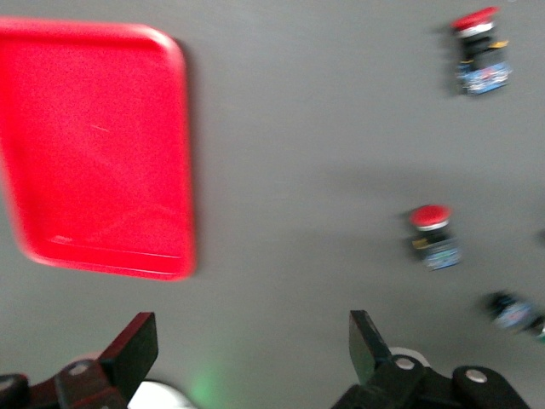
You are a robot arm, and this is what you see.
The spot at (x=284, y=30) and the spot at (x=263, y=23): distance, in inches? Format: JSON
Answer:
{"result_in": 1.0}
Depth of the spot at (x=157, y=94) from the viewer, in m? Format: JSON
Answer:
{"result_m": 0.412}
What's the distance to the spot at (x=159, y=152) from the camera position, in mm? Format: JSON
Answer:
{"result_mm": 441}
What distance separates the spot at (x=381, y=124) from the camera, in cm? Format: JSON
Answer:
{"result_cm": 39.2}
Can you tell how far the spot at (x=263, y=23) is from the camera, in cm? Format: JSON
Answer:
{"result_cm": 36.9}
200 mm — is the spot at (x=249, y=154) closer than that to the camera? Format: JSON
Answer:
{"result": false}
